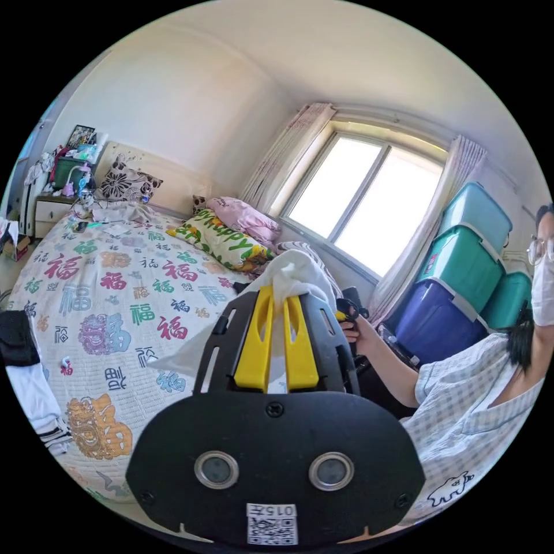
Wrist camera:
From where the picture was taken, point (384, 263) is about 125.0cm away.
Between point (188, 279) and point (216, 150), the more distant from the lens is point (216, 150).
In this photo, of point (160, 262) and point (187, 261), the one closer to the camera is point (160, 262).
The camera sees point (381, 161) at a depth of 116.9cm.
Point (339, 239) is at a depth of 147.8cm.
